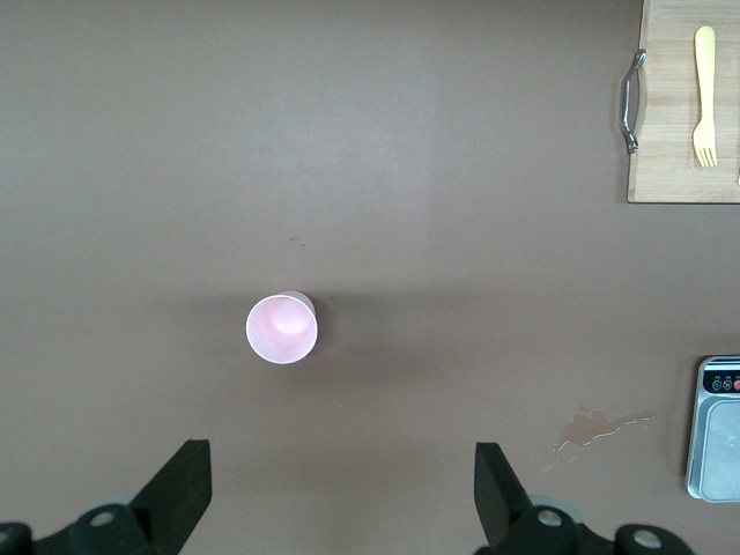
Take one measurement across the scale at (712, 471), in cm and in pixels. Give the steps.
Actual span ≈ 19.8 cm
Opposite edges: (713, 357), (713, 502)
Span in pixels = 502 − 357 = 145 px
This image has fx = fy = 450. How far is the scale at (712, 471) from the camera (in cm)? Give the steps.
Distance from the camera = focal length × actual span ÷ span in pixels = 450 × 19.8 ÷ 145 = 61.4 cm
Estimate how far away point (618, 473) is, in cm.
62.6
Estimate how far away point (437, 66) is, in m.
0.525
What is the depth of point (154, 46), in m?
0.506
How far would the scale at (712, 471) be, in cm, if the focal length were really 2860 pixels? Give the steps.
Distance from the camera = focal length × actual span ÷ span in pixels = 2860 × 19.8 ÷ 145 = 390.5 cm
